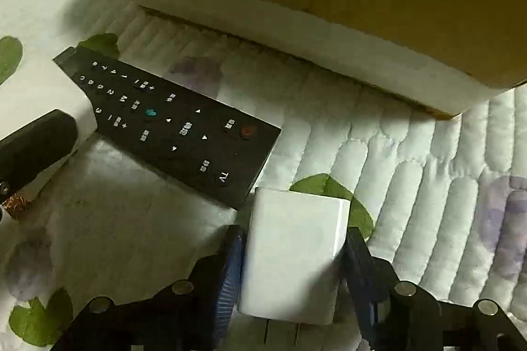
If I pad the canvas so the black remote ends up centred, which side needs the extra padding, right or left? left
If you faced the camera, which of your ears, right or left, would be nearer to the black remote? right
